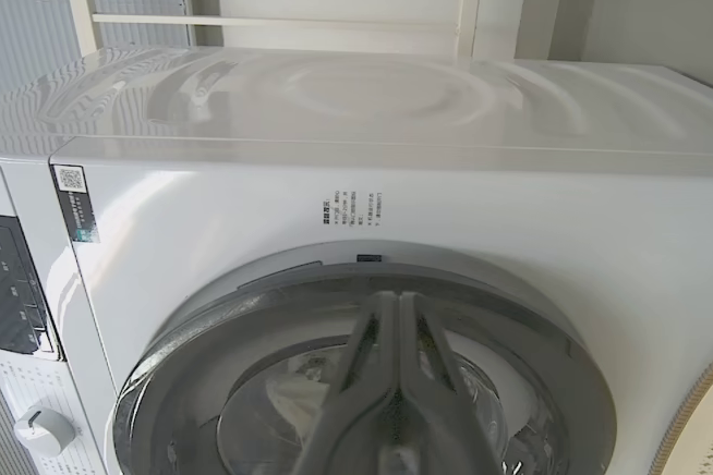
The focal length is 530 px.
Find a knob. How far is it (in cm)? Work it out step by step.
Pixel: (46, 433)
Edge pixels: (25, 412), (62, 449)
Span in the image = √((62 - 25)² + (449 - 412)²) = 52 px
Physical span ≈ 5.1 cm
Depth = focal length · physical span / span in the image = 530 · 5.1 / 52 = 52.0 cm
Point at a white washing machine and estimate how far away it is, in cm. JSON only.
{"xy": [191, 193], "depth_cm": 39.1}
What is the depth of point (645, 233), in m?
0.417
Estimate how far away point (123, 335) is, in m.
0.455
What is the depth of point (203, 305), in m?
0.409
